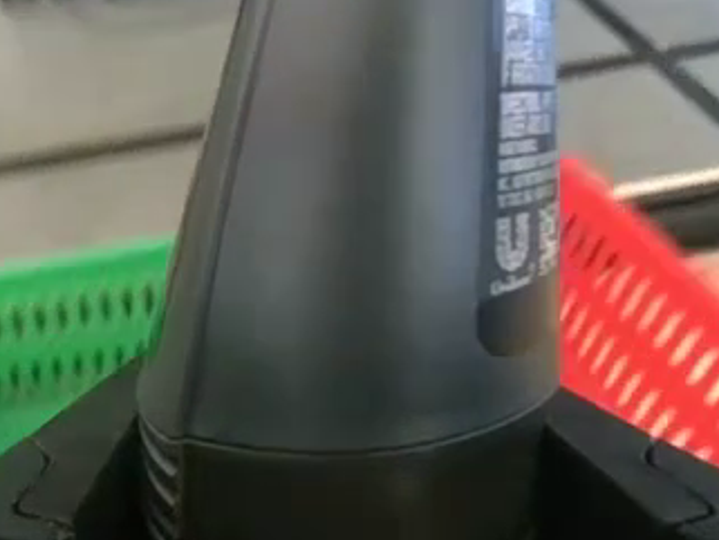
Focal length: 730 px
Report the depth difference of the spot at pixel (48, 276) with respect to the spot at pixel (296, 357). No need to be exact. The gap is 15 cm.
I want to know how far the spot at pixel (48, 276) is from the dark grey tube at (368, 173). No need to be exact. Approximately 18 cm.
how much further back is the spot at pixel (16, 395) compared to the spot at pixel (323, 498)
No need to be exact. The spot at pixel (16, 395) is 17 cm farther back.
I want to know how far the dark grey tube at (368, 173) is from the camera. No need to be exact. Roughly 6 cm from the viewpoint.
depth check: the spot at pixel (19, 92) vs the spot at pixel (251, 388), which is farther The spot at pixel (19, 92) lies farther out.
what is distance of the spot at pixel (359, 7) to the camera
No need to be exact. 6 cm from the camera.
